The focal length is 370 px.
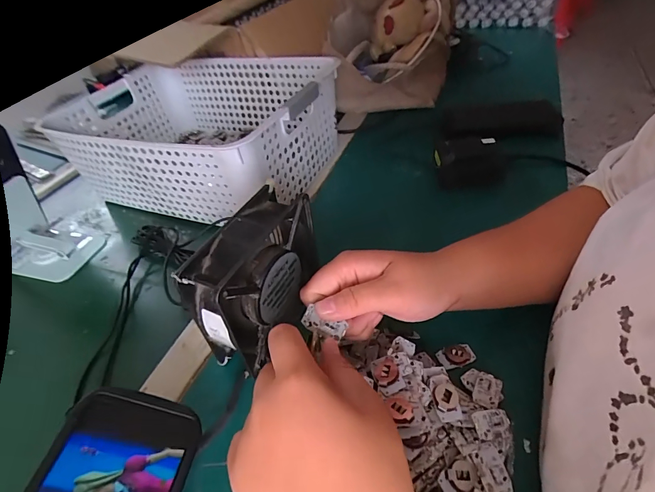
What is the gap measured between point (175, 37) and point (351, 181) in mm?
417

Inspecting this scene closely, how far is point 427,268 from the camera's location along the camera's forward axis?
258mm

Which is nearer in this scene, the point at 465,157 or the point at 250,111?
the point at 465,157

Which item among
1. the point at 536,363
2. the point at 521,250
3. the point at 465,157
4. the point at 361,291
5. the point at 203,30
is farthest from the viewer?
the point at 203,30

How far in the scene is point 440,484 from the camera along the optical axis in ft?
0.78

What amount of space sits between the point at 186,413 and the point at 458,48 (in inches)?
32.36

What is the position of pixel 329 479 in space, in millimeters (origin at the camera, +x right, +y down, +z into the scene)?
(1, 99, 158)

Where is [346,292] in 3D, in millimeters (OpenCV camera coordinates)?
(13, 31, 248)

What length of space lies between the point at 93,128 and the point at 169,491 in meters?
0.52

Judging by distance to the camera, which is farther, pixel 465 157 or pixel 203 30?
pixel 203 30

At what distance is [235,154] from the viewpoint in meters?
0.36

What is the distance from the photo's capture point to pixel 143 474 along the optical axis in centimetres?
23.9

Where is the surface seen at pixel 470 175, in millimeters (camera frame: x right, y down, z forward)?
(177, -88, 463)

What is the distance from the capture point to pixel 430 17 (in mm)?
551

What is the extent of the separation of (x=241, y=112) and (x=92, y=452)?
0.54 meters

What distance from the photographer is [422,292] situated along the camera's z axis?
0.25 metres

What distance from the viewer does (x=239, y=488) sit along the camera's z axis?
18.6 cm

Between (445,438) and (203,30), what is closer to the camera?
(445,438)

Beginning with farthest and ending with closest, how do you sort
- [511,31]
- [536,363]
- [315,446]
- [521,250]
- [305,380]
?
1. [511,31]
2. [536,363]
3. [521,250]
4. [305,380]
5. [315,446]

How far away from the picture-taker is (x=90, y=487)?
226 mm

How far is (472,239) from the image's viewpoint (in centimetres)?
30.4

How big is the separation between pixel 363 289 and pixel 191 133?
1.797ft

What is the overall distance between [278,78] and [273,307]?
40.4cm
